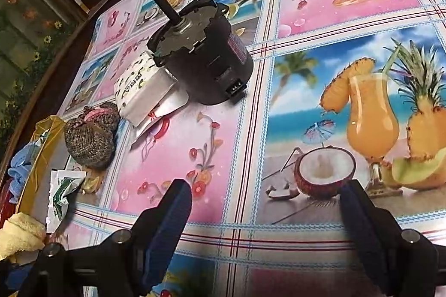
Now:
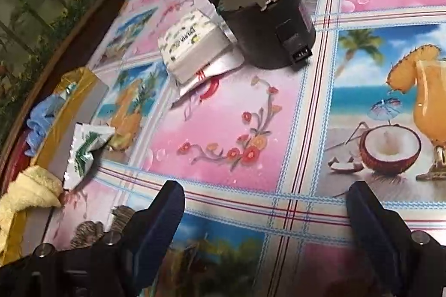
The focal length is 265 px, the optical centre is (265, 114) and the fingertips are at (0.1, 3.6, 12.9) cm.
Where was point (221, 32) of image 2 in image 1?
[165, 74]
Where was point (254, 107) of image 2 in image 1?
[200, 143]
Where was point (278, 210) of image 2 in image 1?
[225, 240]
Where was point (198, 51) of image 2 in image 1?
[146, 95]
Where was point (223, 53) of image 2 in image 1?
[170, 93]
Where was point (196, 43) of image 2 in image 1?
[143, 87]
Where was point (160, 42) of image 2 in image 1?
[115, 87]
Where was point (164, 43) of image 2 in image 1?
[118, 89]
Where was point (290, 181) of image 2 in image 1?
[233, 211]
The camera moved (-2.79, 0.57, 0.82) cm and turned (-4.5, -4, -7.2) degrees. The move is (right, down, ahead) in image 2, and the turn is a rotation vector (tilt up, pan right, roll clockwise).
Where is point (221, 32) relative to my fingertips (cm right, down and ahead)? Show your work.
Match in image 1: (165, 74)
Lens distortion: too large to triangulate
Depth ≈ 20.1 cm
Right of the camera ≈ -3.5 cm
Down from the camera ≈ -6.5 cm
Offset = (right, down, depth) − fingertips = (-3.5, -6.5, 20.1) − (0.1, 3.6, 12.9) = (-3.6, -10.1, 7.2) cm
Between the fingers? no
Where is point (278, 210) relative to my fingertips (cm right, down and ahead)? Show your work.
Match in image 1: (225, 240)
Lens distortion: too large to triangulate
Depth ≈ 13.3 cm
Right of the camera ≈ 0.7 cm
Down from the camera ≈ 5.1 cm
Offset = (right, down, depth) − fingertips = (0.7, 5.1, 13.3) − (0.1, 3.6, 12.9) = (0.6, 1.5, 0.4) cm
Between the fingers? maybe
